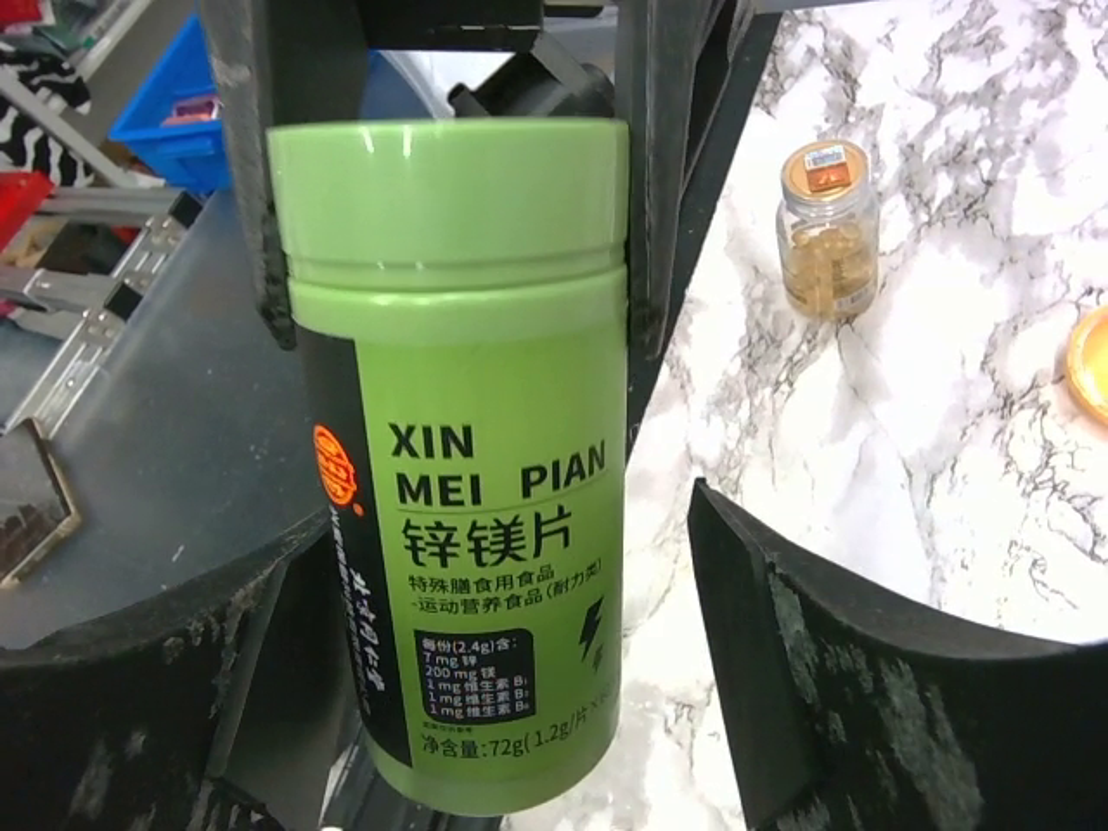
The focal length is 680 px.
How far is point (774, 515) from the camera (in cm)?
35.1
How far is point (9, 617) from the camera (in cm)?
52.3
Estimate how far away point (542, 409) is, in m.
0.086
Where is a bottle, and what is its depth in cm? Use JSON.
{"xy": [456, 246], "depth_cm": 7.6}
